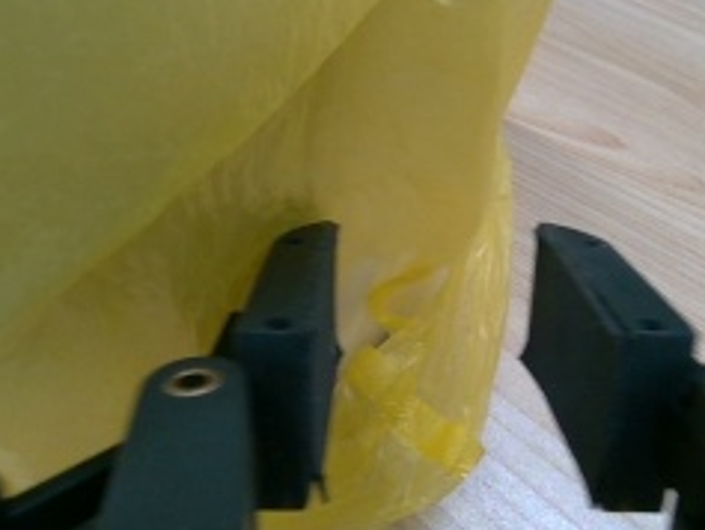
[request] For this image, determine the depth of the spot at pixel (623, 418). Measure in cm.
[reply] 7.1 centimeters.
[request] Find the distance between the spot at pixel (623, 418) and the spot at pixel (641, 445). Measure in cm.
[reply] 0.4 centimeters.
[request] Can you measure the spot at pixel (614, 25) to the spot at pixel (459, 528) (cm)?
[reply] 24.8 centimeters.
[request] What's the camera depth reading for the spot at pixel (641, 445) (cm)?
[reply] 7.2 centimeters.
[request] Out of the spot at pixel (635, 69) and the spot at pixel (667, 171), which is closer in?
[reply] The spot at pixel (667, 171).
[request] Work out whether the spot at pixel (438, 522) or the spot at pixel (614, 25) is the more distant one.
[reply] The spot at pixel (614, 25).
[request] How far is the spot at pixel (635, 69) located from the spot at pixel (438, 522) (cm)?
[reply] 21.7 centimeters.
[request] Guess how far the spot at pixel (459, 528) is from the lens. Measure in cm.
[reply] 15.5 centimeters.
